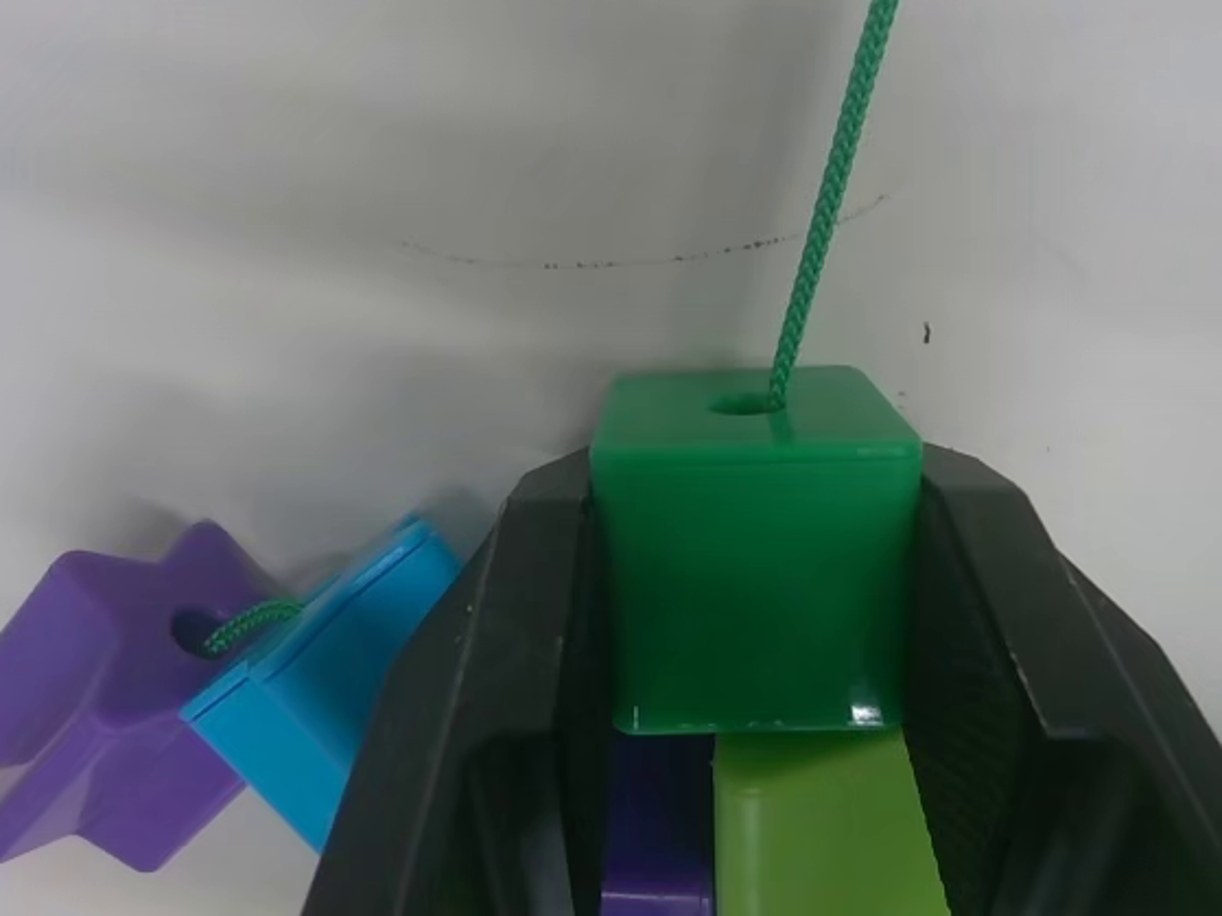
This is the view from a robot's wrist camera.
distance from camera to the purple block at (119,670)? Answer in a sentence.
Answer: Its depth is about 9.0 cm.
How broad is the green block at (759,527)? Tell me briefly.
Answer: Around 2.6 cm across.
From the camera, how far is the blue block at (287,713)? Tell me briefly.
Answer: Estimated at 8.7 cm.
